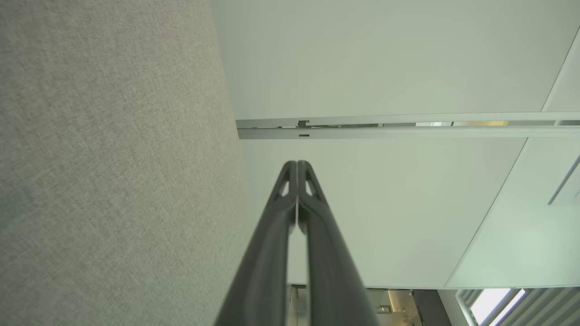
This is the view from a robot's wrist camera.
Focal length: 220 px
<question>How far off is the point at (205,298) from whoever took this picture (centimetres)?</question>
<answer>28.4 cm</answer>
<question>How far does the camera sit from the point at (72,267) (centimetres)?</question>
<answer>13.4 cm</answer>
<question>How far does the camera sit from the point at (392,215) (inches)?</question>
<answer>36.1 in</answer>
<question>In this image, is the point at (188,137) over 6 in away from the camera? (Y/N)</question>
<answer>Y</answer>
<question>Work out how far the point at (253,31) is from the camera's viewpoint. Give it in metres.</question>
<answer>0.606 m</answer>
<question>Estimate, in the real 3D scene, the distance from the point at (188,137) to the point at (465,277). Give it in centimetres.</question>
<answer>150.8 cm</answer>
